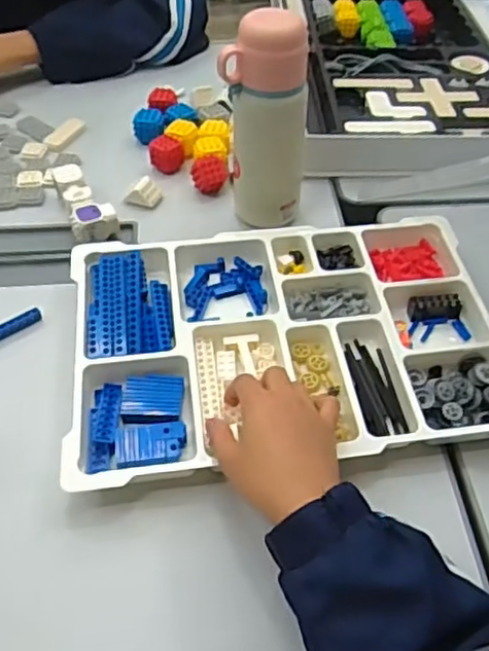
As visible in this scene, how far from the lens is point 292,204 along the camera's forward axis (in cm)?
69.5

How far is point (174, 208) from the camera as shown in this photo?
0.73 meters

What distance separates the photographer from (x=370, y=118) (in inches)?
30.44

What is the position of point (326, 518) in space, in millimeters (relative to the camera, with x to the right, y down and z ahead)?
(48, 114, 380)

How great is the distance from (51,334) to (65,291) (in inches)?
2.59

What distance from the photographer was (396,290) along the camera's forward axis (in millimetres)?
607

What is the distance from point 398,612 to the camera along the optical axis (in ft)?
1.15

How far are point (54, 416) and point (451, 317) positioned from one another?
14.49 inches

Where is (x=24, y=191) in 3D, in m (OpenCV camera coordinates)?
(-0.245, -0.149, 0.740)

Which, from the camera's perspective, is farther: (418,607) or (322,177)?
(322,177)

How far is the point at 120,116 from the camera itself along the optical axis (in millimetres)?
857

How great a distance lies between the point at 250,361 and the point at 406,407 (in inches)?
5.37

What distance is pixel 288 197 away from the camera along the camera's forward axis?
0.69 metres

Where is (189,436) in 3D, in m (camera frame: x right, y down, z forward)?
(-0.043, 0.087, 0.512)

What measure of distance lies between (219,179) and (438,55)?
0.38 m

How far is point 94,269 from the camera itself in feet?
2.04

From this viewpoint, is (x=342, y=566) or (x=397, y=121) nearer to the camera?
(x=342, y=566)

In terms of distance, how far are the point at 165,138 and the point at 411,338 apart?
381mm

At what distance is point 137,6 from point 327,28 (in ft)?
0.92

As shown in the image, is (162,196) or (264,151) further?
(162,196)

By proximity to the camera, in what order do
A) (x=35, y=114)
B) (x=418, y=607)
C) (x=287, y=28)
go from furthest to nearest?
(x=35, y=114) → (x=287, y=28) → (x=418, y=607)

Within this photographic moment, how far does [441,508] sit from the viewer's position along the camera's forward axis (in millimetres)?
500

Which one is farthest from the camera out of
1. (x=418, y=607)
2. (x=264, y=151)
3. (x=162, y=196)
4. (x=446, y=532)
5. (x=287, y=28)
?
(x=162, y=196)
